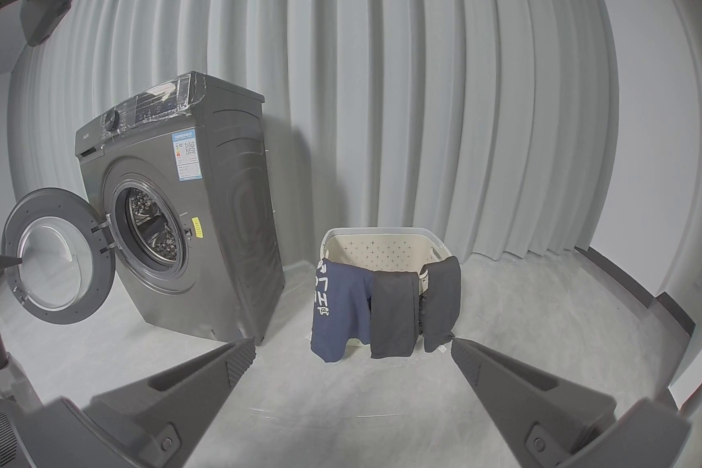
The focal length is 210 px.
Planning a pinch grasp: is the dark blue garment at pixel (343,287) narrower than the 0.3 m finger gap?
yes
